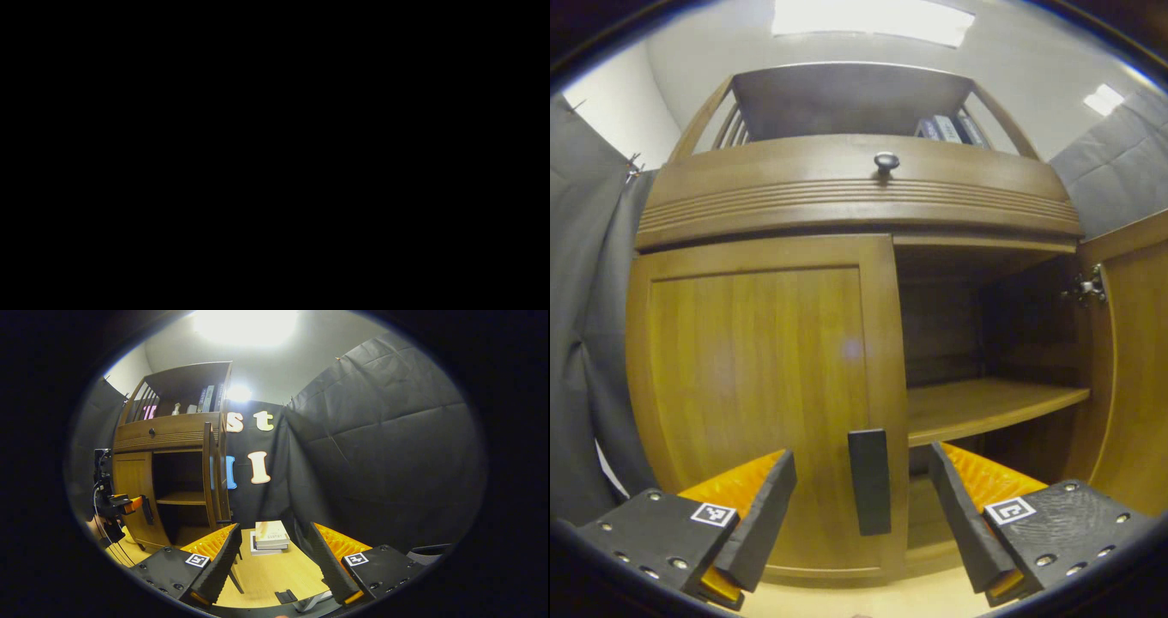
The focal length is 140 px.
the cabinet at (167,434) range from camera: 15.5 in
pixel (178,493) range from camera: 21.8 in
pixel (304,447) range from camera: 40.4 in
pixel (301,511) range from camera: 40.5 in
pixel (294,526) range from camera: 42.7 in
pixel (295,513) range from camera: 43.8 in
